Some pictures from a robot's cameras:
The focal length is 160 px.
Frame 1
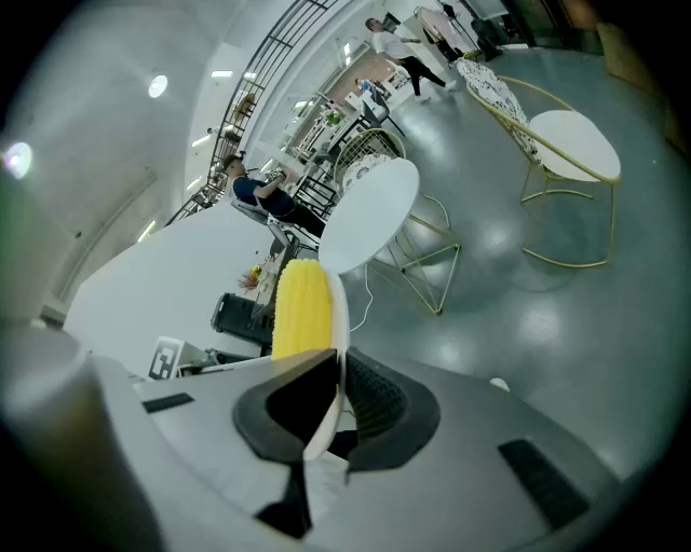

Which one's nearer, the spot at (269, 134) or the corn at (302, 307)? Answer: the corn at (302, 307)
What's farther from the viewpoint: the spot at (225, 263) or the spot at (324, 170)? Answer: the spot at (324, 170)
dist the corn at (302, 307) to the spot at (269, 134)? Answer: 5.376 m
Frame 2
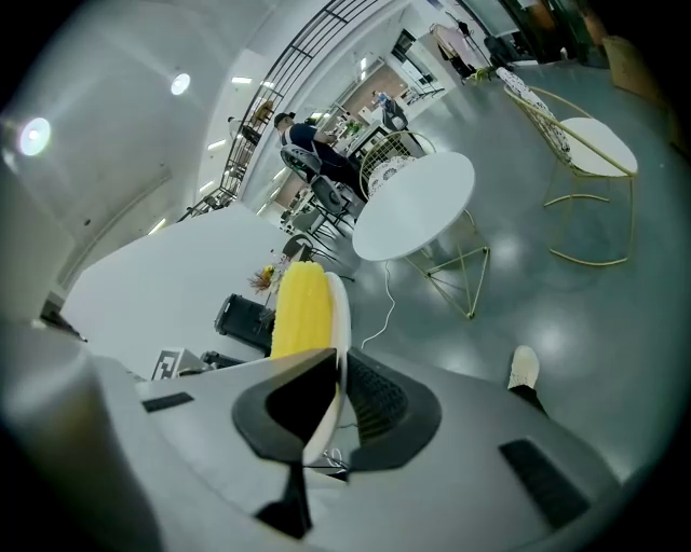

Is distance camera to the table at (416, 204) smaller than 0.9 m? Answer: yes
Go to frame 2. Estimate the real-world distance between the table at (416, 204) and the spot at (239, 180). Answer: 6.555 m
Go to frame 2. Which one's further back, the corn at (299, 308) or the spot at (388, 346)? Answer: the spot at (388, 346)
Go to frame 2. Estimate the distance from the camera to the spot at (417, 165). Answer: 0.558 m
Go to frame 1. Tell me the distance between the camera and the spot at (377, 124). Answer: 1.594 m
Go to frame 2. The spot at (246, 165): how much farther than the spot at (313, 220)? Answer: 2.101 m
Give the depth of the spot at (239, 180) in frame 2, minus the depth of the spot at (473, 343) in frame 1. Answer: 4.115 m
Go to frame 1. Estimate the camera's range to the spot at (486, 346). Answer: 0.555 m
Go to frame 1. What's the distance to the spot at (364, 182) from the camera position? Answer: 0.649 m
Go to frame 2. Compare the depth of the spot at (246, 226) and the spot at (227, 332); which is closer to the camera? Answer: the spot at (227, 332)
